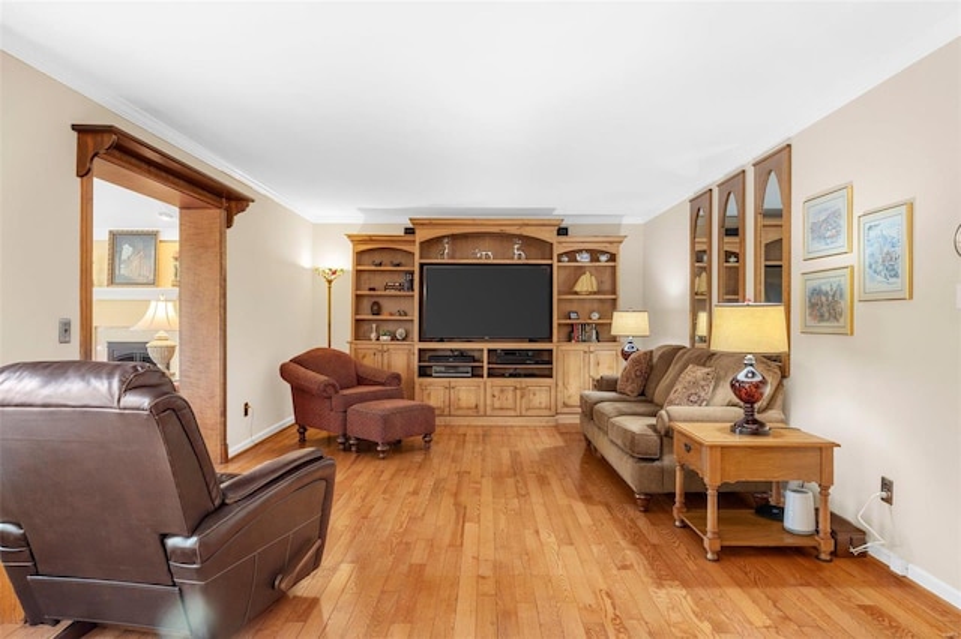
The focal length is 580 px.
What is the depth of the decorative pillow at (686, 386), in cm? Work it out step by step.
Edge pixels: (664, 407), (713, 368)
Physical span ≈ 44.0 cm
Apparent span = √((713 - 664)² + (407 - 368)²) = 63 px
Distance from the camera = focal length × physical span / apparent span = 580 × 44.0 / 63 = 405.1 cm
